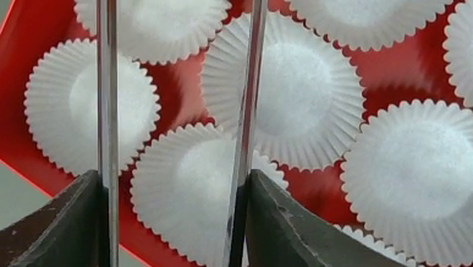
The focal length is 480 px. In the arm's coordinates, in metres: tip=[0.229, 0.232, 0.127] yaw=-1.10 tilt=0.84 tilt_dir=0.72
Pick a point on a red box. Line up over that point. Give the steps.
Red box: at (28, 78)
Where the gripper would land: (224, 143)
Offset right in the picture ≈ -0.108 m
Offset up in the picture ≈ 0.031 m
Picture right, in the arm's axes = (cos(yaw), sin(yaw)) = (cos(-1.10), sin(-1.10)) = (0.454, -0.891)
Picture up, in the arm's axes = (-sin(yaw), cos(yaw)) = (0.891, 0.454)
Move = offset right × picture right + offset up × picture up = -0.108 × (0.454, -0.891) + 0.031 × (0.891, 0.454) = (-0.021, 0.110) m
Target = tip + move = (0.229, 0.232) + (-0.021, 0.110) = (0.208, 0.342) m
Length of the move = √((-0.021)² + 0.110²) = 0.112 m
Lined up already (within 0.02 m)? 0.112 ≥ 0.02, so no
